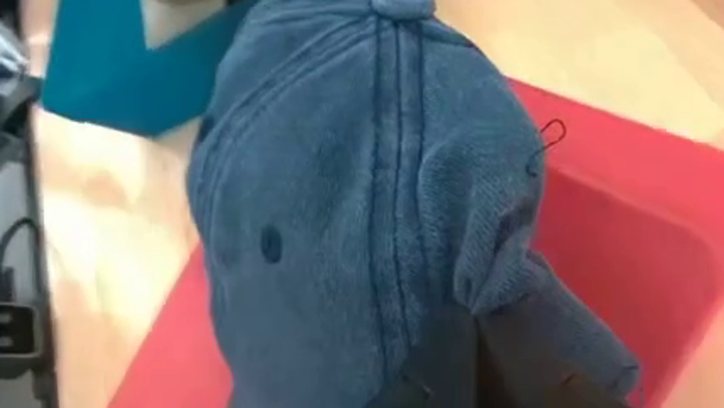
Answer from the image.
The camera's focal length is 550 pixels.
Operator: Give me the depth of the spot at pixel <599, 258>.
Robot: It's about 0.211 m away.
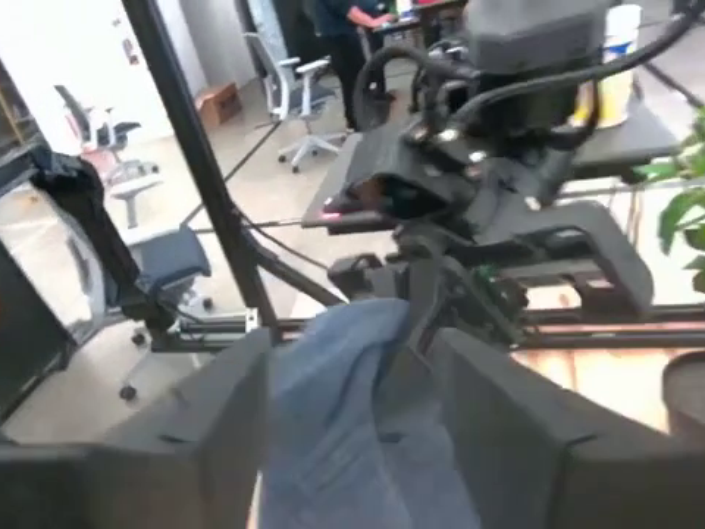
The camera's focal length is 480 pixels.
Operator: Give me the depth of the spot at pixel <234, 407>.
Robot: It's about 0.067 m away.
